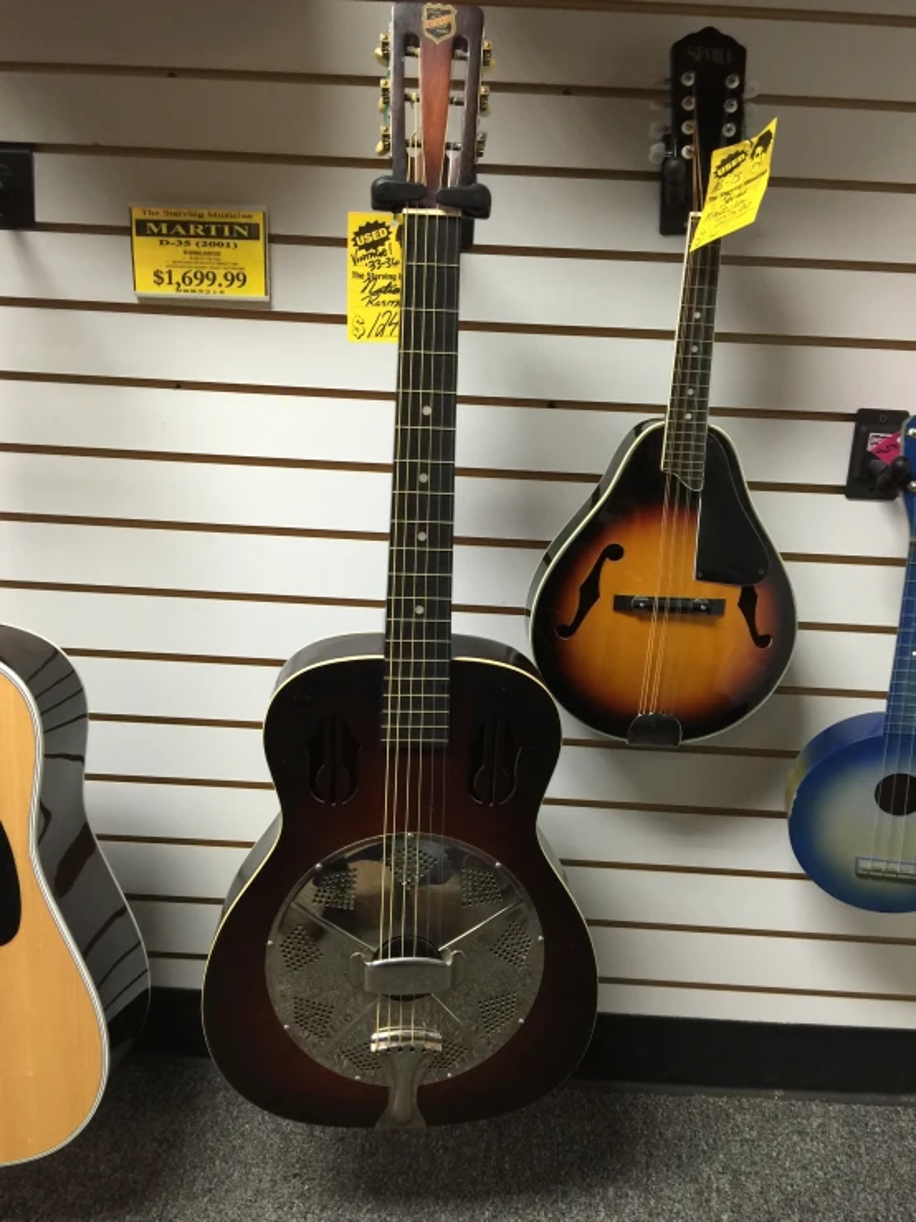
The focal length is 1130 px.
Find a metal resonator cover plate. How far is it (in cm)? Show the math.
Location: (405, 925)
Opposite edges: (267, 974), (538, 935)
Apparent span = sqrt((538 - 267)^2 + (974 - 935)^2) = 274 px
Actual span: about 26.2 cm
Depth = focal length * actual span / apparent span = 1130 * 26.2 / 274 = 108.1 cm
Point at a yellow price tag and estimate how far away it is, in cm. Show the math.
Location: (200, 252)
Opposite edges: (131, 248), (267, 257)
Apparent span = sqrt((267 - 131)^2 + (257 - 248)^2) = 136 px
Actual span: about 13.6 cm
Depth = focal length * actual span / apparent span = 1130 * 13.6 / 136 = 113.0 cm
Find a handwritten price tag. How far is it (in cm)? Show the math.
Location: (736, 187)
Opposite edges: (696, 248), (774, 119)
Apparent span = sqrt((774 - 696)^2 + (248 - 119)^2) = 151 px
Actual span: about 13.0 cm
Depth = focal length * actual span / apparent span = 1130 * 13.0 / 151 = 97.3 cm
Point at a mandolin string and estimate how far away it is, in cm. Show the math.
Location: (680, 400)
Opposite edges: (660, 698), (695, 78)
Apparent span = sqrt((695 - 660)^2 + (698 - 78)^2) = 621 px
Actual span: about 58.0 cm
Depth = focal length * actual span / apparent span = 1130 * 58.0 / 621 = 105.5 cm
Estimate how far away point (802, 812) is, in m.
1.178
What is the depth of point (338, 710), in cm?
102.9
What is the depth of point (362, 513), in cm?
119.5
